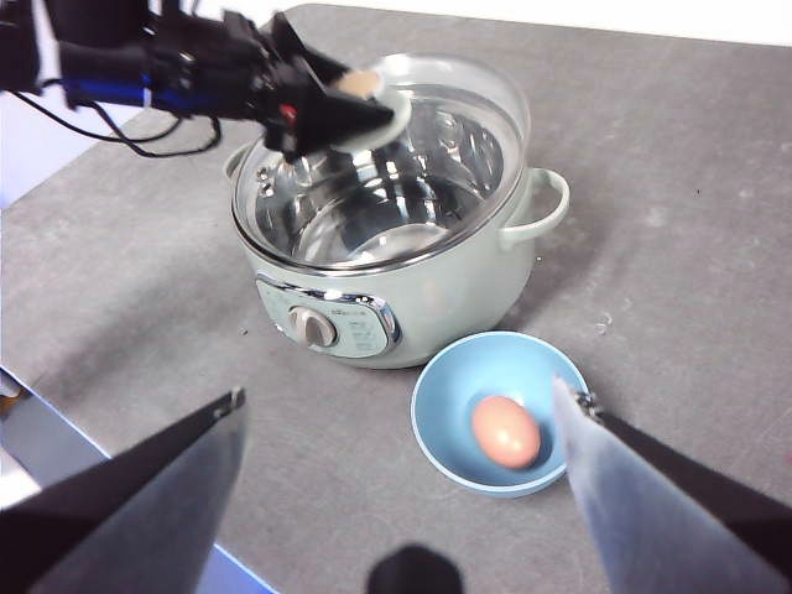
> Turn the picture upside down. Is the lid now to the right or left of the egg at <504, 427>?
right
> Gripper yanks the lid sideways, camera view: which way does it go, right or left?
right
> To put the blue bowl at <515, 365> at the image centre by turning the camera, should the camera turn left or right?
right
